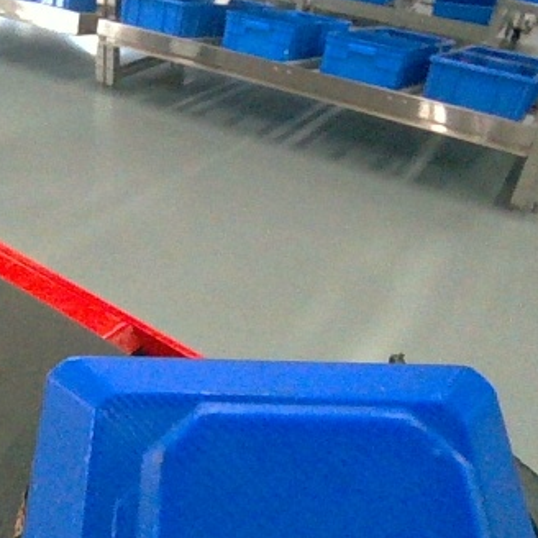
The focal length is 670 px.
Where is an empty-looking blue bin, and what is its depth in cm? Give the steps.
Position in the image: (210, 494)
Opposite edges: (30, 493), (522, 493)
Size in pixels = 522 - 30 = 492 px
True size ≈ 4.9 cm
Distance = focal length × true size / size in pixels = 670 × 4.9 / 492 = 6.7 cm
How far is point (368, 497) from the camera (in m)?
0.064
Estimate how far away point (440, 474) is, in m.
0.065
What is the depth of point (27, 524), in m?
0.065
